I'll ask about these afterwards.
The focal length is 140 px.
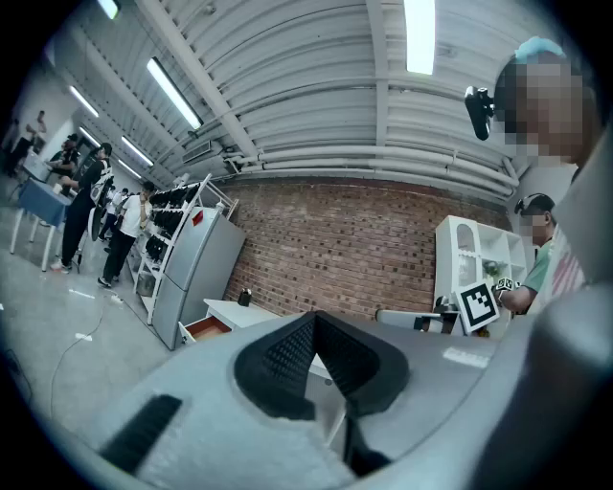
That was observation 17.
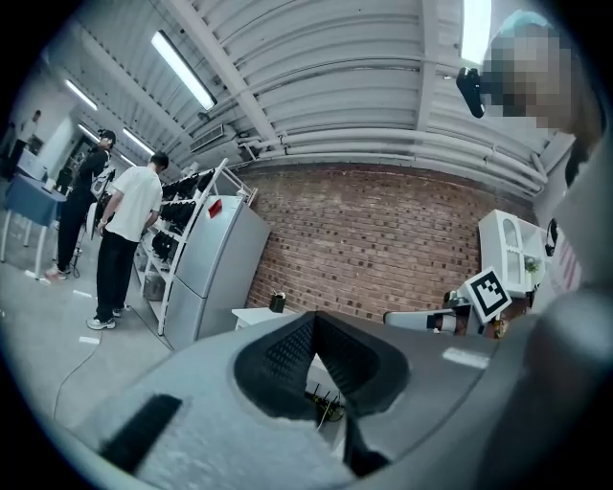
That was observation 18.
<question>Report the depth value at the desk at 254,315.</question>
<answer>Approximately 0.84 m</answer>
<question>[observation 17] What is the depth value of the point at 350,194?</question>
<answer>Approximately 1.65 m</answer>
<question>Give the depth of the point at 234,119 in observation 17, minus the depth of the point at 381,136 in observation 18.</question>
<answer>0.39 m</answer>
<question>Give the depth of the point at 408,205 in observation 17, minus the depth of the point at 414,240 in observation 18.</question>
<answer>0.27 m</answer>
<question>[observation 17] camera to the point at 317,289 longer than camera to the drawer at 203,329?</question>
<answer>Yes</answer>
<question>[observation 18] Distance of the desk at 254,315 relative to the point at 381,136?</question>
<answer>Approximately 1.88 m</answer>
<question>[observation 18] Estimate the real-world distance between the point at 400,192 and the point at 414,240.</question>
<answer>Approximately 0.53 m</answer>
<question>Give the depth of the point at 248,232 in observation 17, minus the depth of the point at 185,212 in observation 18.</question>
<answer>0.73 m</answer>
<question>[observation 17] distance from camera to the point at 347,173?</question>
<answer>Approximately 1.75 m</answer>
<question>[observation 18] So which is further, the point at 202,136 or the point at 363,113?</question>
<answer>The point at 202,136</answer>
